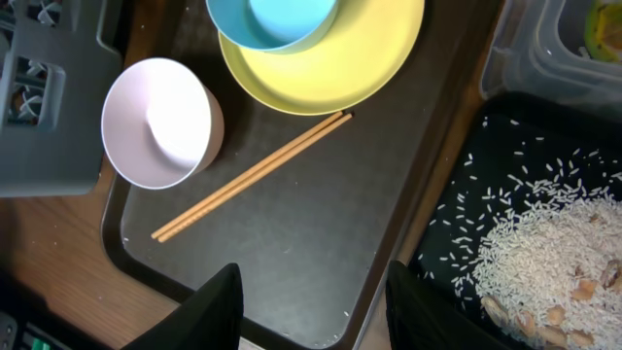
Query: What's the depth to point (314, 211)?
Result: 300 mm
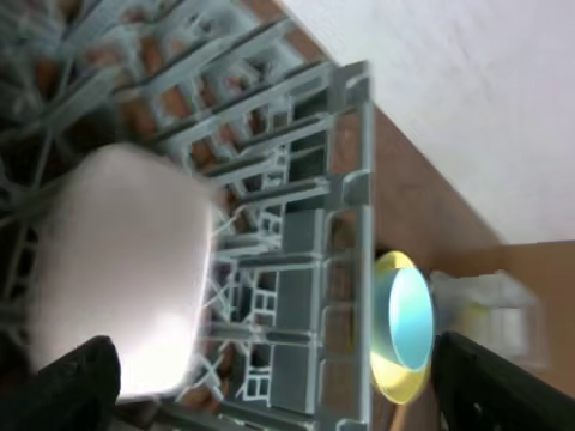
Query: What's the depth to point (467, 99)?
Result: 571 mm
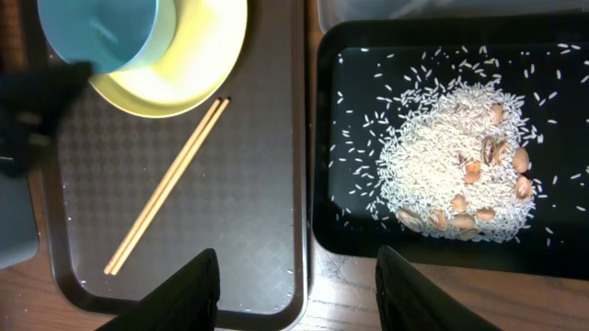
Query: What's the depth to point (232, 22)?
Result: 269 mm
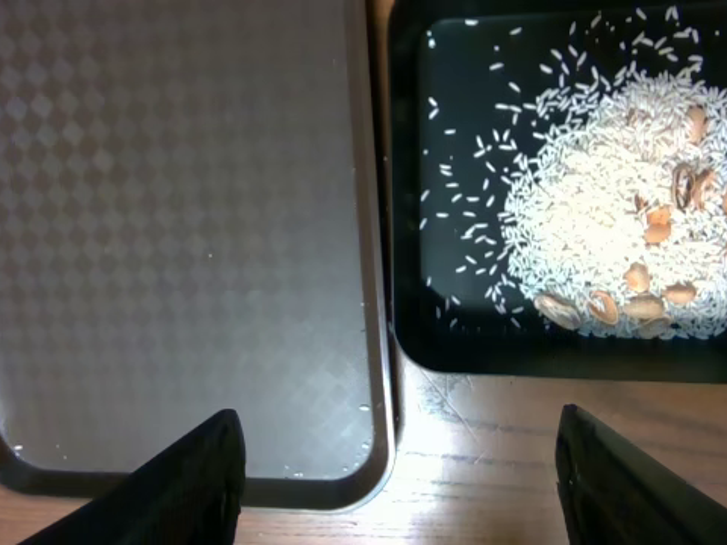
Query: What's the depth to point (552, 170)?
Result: 249 mm
